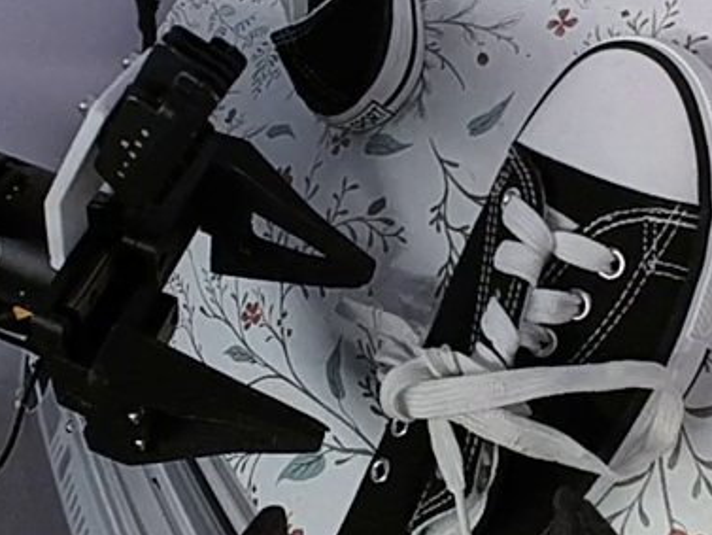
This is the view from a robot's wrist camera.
how about the spot at (x=627, y=106), is it farther than 13 cm from the camera
(yes/no)
Answer: Yes
Which sits in front relative to the camera, the spot at (x=433, y=87) or the spot at (x=410, y=494)?
Answer: The spot at (x=410, y=494) sits closer.
Farther one, the spot at (x=244, y=118) or the spot at (x=488, y=360)?
Answer: The spot at (x=244, y=118), by depth.
Measure the spot at (x=410, y=494) to the spot at (x=244, y=118), straight line. In cm, please. A rough figure will do.
Answer: Around 29 cm, point to point.
